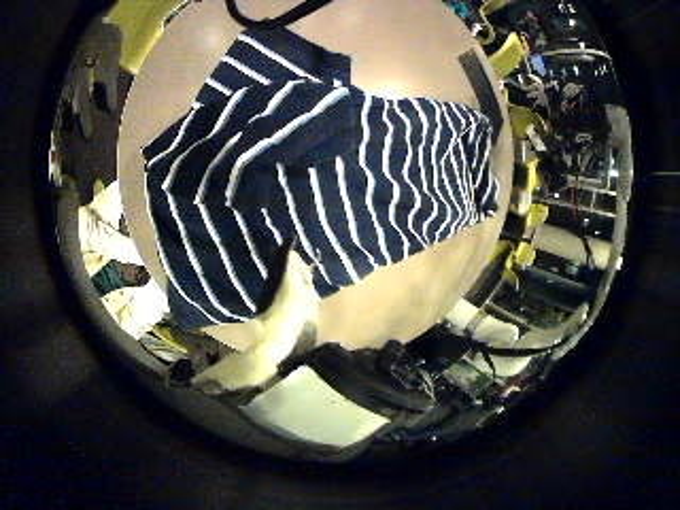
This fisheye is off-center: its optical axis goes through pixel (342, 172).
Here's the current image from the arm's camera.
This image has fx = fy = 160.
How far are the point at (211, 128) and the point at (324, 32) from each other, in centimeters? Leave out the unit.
17
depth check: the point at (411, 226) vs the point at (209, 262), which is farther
point at (411, 226)
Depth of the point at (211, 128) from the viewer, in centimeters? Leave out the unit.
10
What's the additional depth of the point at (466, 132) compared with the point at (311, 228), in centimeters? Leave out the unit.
7
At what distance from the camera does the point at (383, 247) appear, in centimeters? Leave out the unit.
17
